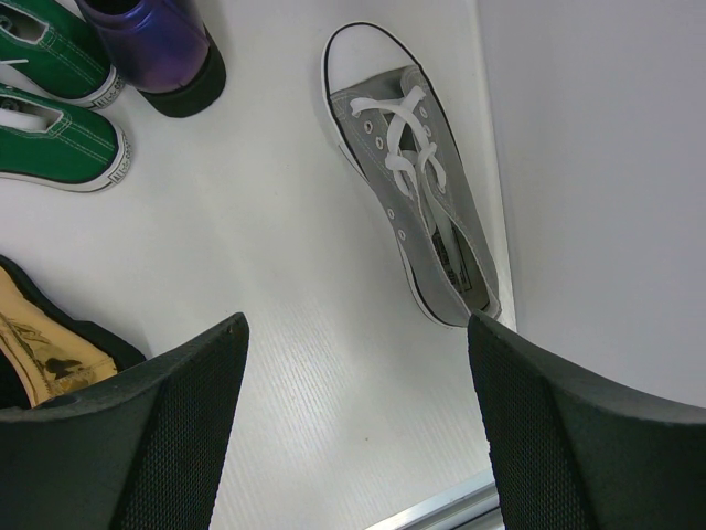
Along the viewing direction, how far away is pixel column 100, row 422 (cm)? 6.6 cm, roughly.
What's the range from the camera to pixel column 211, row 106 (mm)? It's roughly 368 mm from the lens.
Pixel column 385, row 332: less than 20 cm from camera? Nope.
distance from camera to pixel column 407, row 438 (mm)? Roughly 342 mm from the viewpoint.
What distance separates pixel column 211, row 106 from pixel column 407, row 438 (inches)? Best guess: 12.6 in.
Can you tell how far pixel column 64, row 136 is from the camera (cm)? Depth: 30.0 cm.
